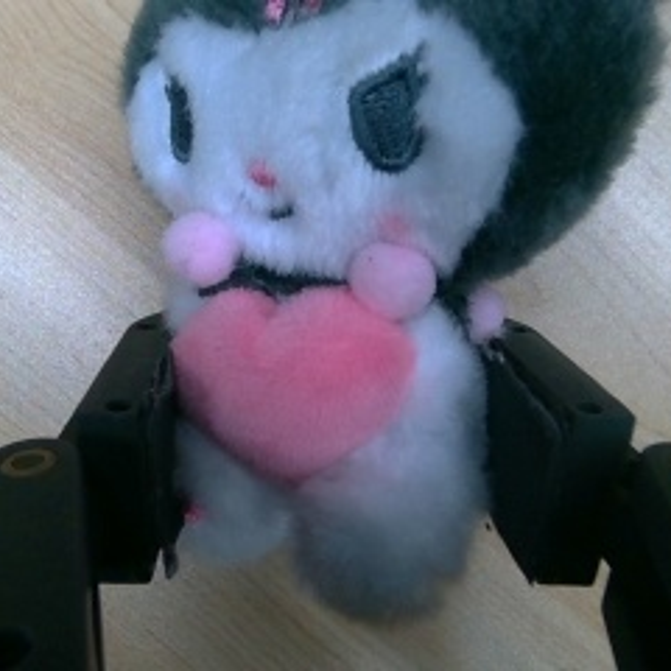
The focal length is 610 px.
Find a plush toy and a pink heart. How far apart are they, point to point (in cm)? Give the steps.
Plush toy: pixel (381, 141), depth ≈ 6.8 cm
Pink heart: pixel (294, 367), depth ≈ 7.1 cm
Difference across the image ≈ 2.7 cm
Depth difference = 7.1 - 6.8 = 0.3 cm
Straight-line distance = √(difference across the image² + depth difference²) = √(2.7² + 0.3²) = 2.7 cm
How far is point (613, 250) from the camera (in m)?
0.12
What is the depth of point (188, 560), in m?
0.13
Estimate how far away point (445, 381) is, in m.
0.08
